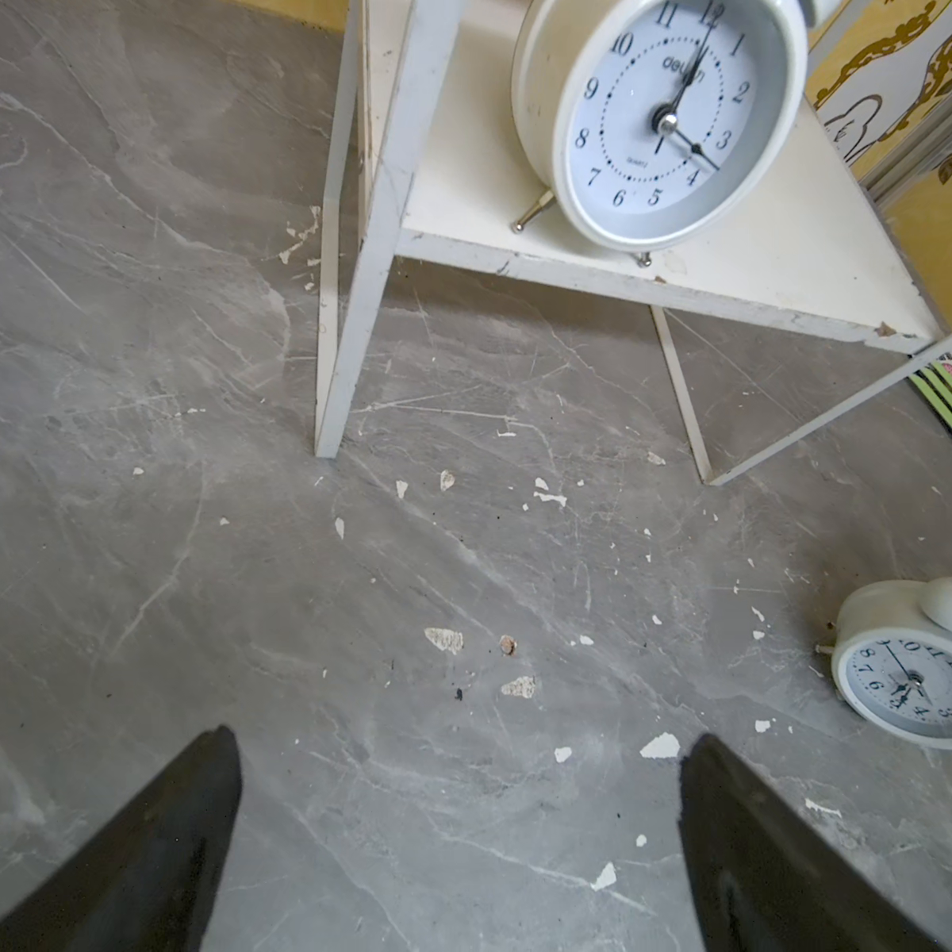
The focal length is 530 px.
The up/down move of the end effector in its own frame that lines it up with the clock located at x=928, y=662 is 0.152 m down.
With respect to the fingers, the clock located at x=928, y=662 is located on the right.
